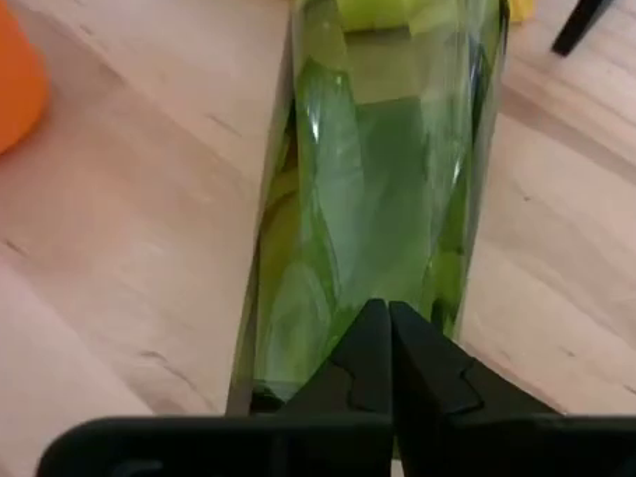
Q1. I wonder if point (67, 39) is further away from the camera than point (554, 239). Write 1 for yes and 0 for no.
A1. 1

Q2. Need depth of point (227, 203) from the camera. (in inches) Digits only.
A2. 7.4

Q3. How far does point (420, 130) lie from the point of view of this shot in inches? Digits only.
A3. 4.5

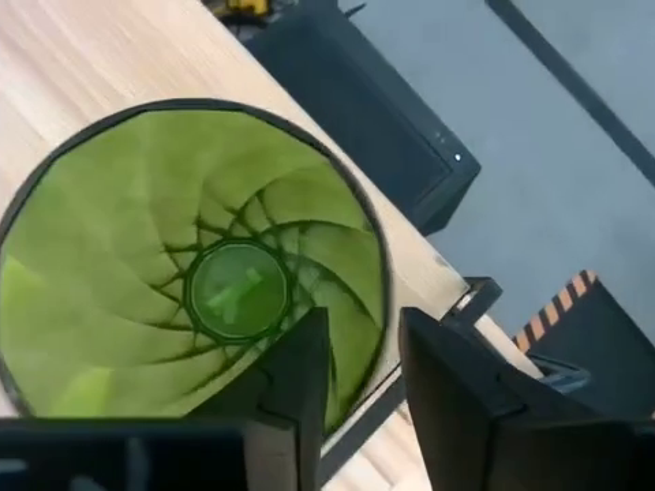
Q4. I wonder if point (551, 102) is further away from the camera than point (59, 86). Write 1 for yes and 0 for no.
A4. 1

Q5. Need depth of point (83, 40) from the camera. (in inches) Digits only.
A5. 10.4

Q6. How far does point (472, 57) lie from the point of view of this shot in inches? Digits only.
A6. 55.2

